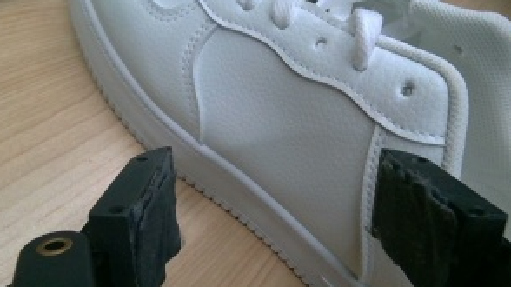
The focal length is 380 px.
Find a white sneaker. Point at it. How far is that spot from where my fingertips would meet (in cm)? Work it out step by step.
Where the fingertips would meet: at (271, 177), depth ≈ 11.2 cm
White sneaker: at (258, 75), depth ≈ 13.5 cm
Ahead = object depth − fingertip depth = 13.5 − 11.2 = 2.3 cm
Right of the fingertips ≈ -0.3 cm
Down from the fingertips ≈ -3.6 cm
Distance = √(ahead² + right² + down²) = √(2.3² + (-0.3)² + (-3.6)²) = 4.3 cm
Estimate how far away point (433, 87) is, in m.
0.11
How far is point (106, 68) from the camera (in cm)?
16.7
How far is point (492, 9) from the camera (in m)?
0.35
